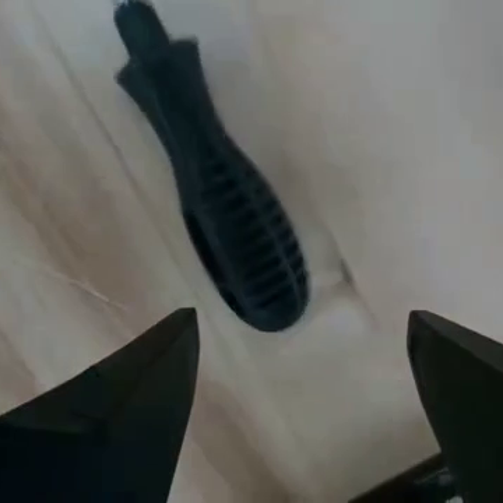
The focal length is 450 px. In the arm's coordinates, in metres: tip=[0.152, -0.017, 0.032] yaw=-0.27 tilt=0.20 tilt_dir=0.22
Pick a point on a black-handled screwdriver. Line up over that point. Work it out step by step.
Black-handled screwdriver: at (229, 229)
Going straight down, the gripper lands at: (289, 300)
Offset right in the picture: about -0.017 m
Offset up in the picture: about 0.020 m
Picture right, in the arm's axes = (cos(yaw), sin(yaw)) = (cos(-0.27), sin(-0.27)) = (0.964, -0.267)
Picture up, in the arm's axes = (-sin(yaw), cos(yaw)) = (0.267, 0.964)
Move = offset right * picture right + offset up * picture up = -0.017 * (0.964, -0.267) + 0.020 * (0.267, 0.964) = (-0.011, 0.024) m
Goal = tip + move = (0.152, -0.017) + (-0.011, 0.024) = (0.141, 0.007) m
Length of the move = sqrt((-0.011)^2 + 0.024^2) = 0.026 m
Lined up before moving (within 0.02 m)? 0.026 >= 0.02, so no
